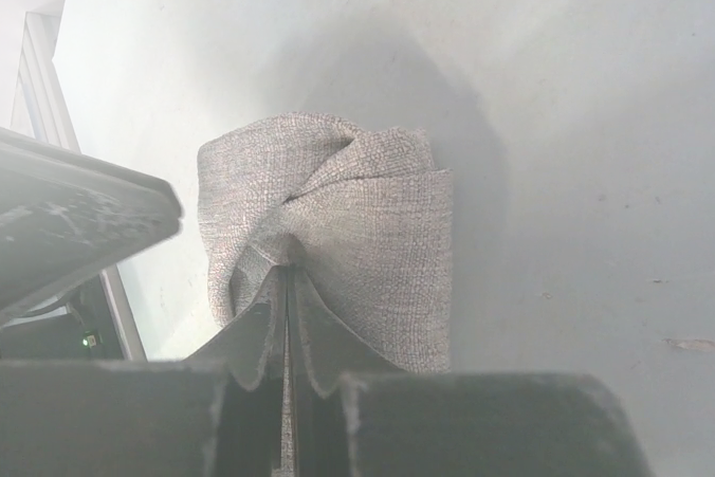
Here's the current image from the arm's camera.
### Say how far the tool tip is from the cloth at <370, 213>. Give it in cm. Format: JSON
{"value_cm": 5.0}

